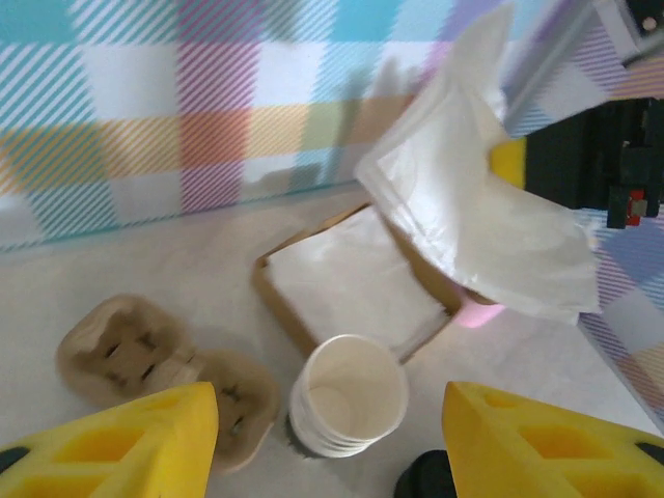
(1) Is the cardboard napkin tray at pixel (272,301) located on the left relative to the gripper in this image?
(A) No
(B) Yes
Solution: (B)
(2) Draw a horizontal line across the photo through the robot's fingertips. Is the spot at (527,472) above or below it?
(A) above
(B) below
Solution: (B)
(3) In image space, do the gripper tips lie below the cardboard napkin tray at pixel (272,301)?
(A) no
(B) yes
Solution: (B)
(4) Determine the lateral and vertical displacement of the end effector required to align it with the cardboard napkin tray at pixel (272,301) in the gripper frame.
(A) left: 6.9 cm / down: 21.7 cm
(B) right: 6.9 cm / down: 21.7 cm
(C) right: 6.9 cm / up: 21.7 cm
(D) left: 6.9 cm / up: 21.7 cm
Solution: (A)
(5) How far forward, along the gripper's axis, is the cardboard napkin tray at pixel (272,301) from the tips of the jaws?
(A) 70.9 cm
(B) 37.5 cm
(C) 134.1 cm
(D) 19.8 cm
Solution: (B)
